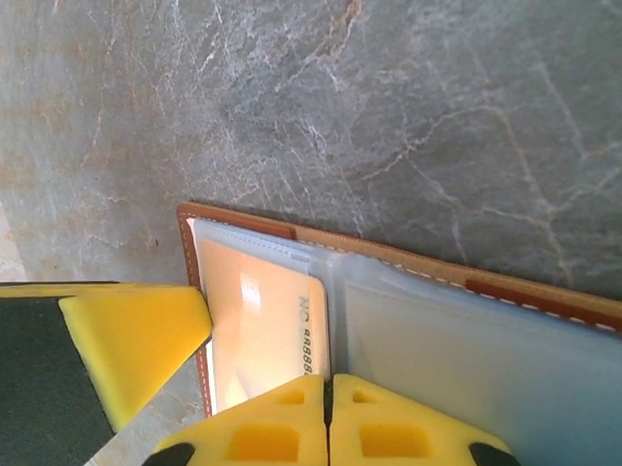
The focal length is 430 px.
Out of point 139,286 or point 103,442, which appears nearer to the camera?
point 103,442

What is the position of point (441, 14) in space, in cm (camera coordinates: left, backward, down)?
(-1.9, -6.1, -3.2)

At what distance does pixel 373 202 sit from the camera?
80 mm

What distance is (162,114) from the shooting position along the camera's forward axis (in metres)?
0.134

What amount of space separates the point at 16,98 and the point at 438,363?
309 millimetres

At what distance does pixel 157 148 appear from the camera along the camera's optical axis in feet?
0.469

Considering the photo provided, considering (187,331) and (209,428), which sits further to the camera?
(187,331)

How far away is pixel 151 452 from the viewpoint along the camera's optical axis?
28.3 cm

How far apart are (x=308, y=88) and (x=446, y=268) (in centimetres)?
4.4

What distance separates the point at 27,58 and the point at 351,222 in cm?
23.1

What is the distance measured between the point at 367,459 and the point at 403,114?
53 mm

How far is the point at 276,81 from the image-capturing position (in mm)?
91

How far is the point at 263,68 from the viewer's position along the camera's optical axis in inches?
3.66

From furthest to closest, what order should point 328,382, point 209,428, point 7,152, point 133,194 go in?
point 7,152 → point 133,194 → point 328,382 → point 209,428

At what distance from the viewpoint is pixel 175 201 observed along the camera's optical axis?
14.5cm

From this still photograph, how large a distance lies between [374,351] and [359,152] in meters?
0.039

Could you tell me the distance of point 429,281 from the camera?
7.3 centimetres

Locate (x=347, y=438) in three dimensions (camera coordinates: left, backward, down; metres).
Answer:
(-0.006, -0.066, 0.032)

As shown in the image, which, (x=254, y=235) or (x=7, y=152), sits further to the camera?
(x=7, y=152)

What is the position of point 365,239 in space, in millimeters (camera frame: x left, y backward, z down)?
(-11, -84, 1)

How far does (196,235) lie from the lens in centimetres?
13.2

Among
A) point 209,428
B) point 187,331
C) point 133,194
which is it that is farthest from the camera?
point 133,194

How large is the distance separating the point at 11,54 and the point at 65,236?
0.364 ft
